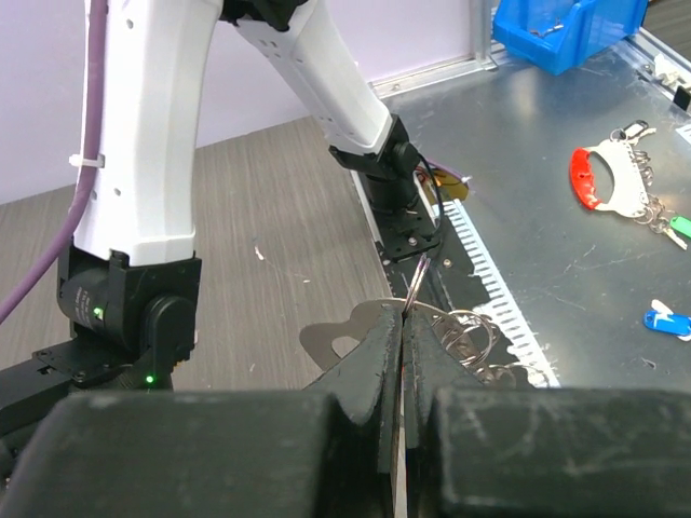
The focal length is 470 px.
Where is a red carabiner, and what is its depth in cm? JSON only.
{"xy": [581, 169], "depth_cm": 63.1}
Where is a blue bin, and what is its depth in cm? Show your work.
Position in the image: (537, 37)
Endpoints: (495, 37), (624, 37)
Apparent size = 624 - 495 = 129 px
True size: about 22.5 cm
Distance = focal length * true size / apparent size = 470 * 22.5 / 129 = 82.0 cm
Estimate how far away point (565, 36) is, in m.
0.73
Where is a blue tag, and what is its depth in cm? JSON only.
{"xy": [676, 324], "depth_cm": 48.3}
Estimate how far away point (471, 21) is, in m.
0.81
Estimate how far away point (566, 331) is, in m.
0.50
